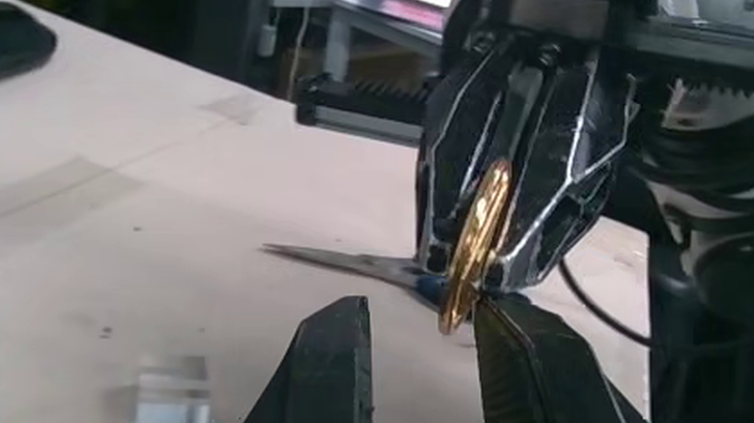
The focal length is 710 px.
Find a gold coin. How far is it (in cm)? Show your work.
Position in the image: (489, 208)
Edge pixels: (444, 334), (506, 162)
Span in pixels = sqrt((506 - 444)^2 + (334 - 162)^2) = 183 px
True span: about 2.6 cm
Depth = focal length * true span / span in pixels = 710 * 2.6 / 183 = 10.1 cm
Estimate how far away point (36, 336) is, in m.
0.31
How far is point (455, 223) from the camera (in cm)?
10.2
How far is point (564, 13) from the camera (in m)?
0.14
